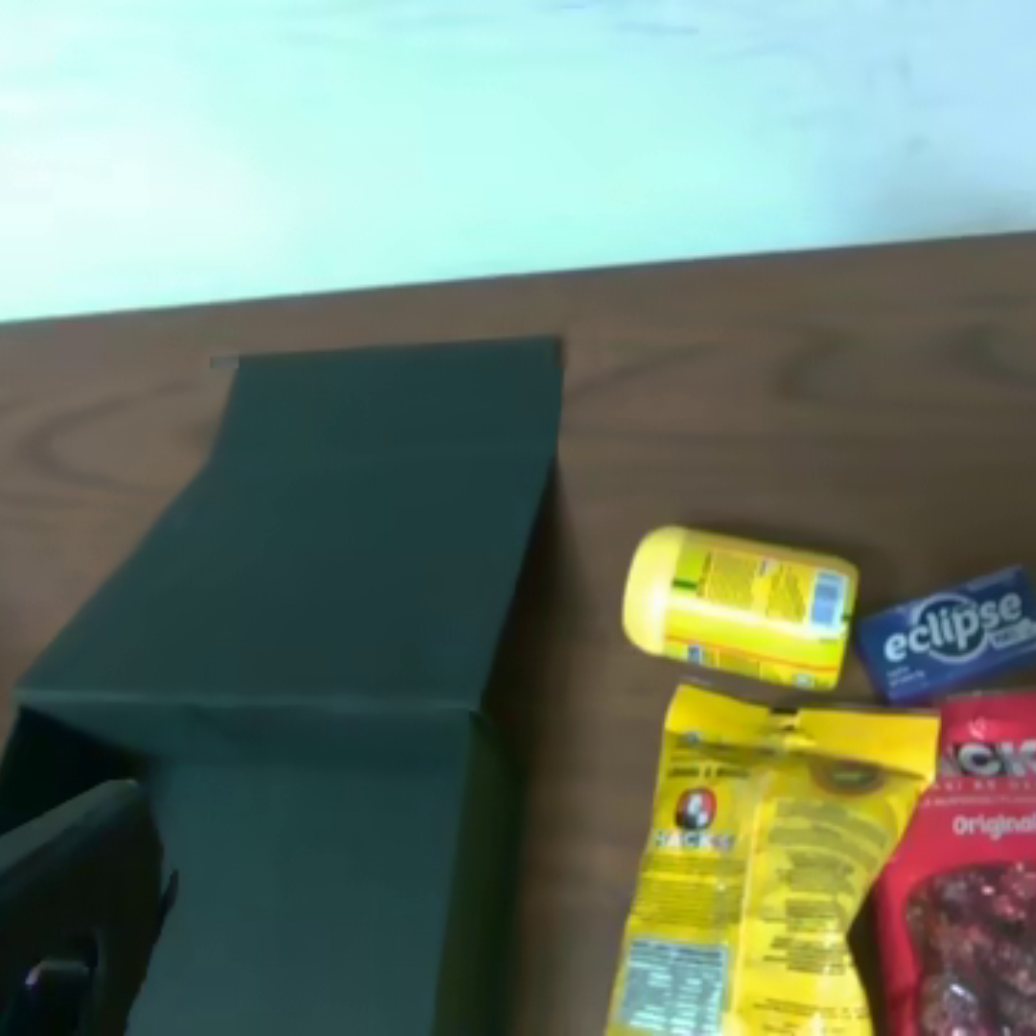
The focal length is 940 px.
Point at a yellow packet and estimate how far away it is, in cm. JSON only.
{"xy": [758, 861], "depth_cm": 33.9}
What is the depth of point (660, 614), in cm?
38.6
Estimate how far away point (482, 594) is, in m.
0.40
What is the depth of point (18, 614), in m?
0.49
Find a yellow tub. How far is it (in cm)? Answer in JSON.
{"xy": [738, 602], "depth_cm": 37.7}
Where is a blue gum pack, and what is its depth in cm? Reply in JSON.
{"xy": [962, 625], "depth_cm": 39.1}
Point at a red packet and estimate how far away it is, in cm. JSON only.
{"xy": [1008, 882], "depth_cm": 33.6}
